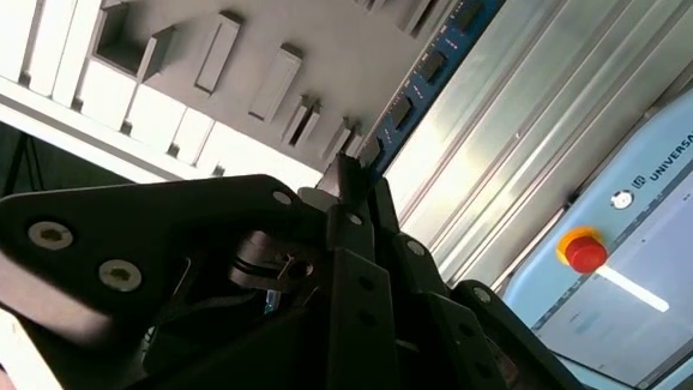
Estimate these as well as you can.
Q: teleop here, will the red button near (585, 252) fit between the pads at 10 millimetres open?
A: Nope.
